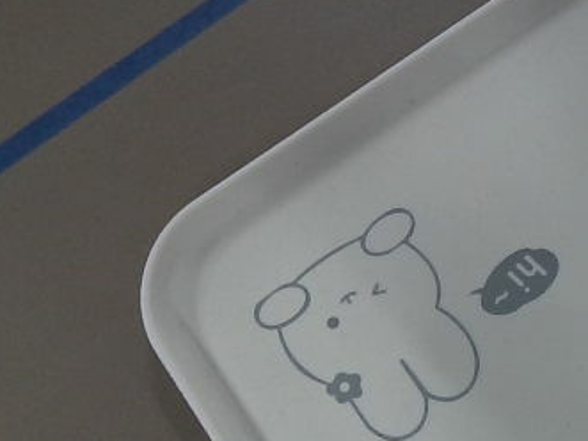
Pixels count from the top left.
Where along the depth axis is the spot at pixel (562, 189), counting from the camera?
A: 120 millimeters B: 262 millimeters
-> B: 262 millimeters
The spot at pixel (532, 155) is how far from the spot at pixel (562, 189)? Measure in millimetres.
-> 15 millimeters
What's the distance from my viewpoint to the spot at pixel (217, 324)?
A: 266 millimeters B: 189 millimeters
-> A: 266 millimeters
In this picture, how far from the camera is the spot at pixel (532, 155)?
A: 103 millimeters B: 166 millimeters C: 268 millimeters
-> C: 268 millimeters
